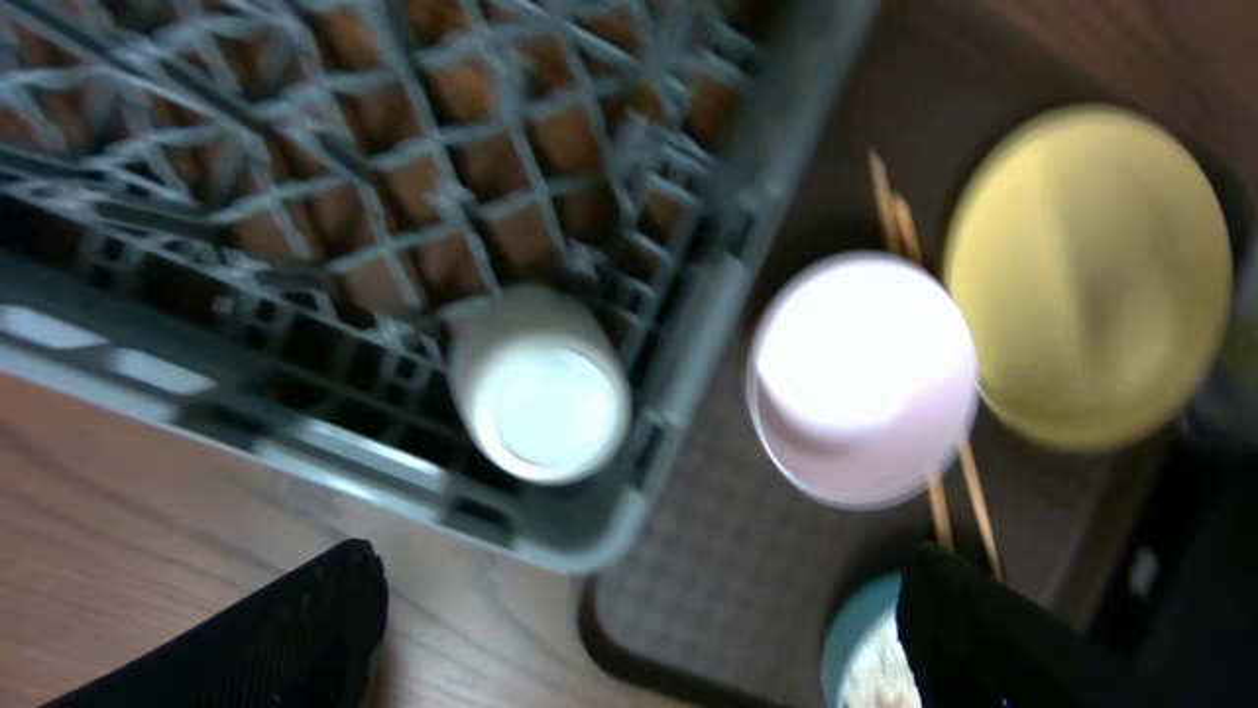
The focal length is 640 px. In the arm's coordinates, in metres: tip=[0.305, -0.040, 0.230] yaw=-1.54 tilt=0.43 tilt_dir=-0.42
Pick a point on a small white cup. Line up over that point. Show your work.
Small white cup: pixel (539, 386)
Spot straight below the gripper: (555, 424)
Offset right in the picture ≈ -0.006 m
Offset up in the picture ≈ 0.013 m
Picture right, in the arm's axes = (cos(yaw), sin(yaw)) = (cos(-1.54), sin(-1.54)) = (0.031, -1.000)
Picture up, in the arm's axes = (-sin(yaw), cos(yaw)) = (1.000, 0.031)
Move = offset right × picture right + offset up × picture up = -0.006 × (0.031, -1.000) + 0.013 × (1.000, 0.031) = (0.013, 0.006) m
Target = tip + move = (0.305, -0.040) + (0.013, 0.006) = (0.318, -0.034) m
Distance to move = √(0.013² + 0.006²) = 0.014 m
Lined up before moving (within 0.02 m)? 0.014 < 0.02, so yes
